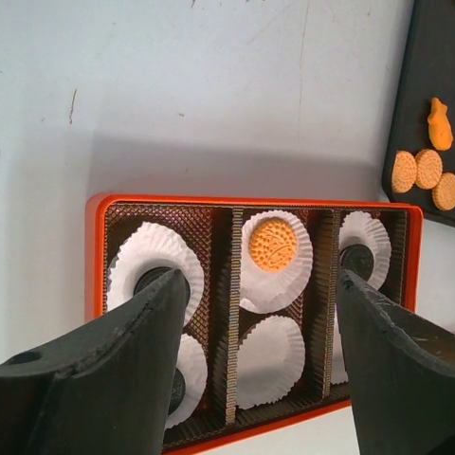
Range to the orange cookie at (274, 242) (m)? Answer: 0.378 meters
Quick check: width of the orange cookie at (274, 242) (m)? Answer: 0.048 meters
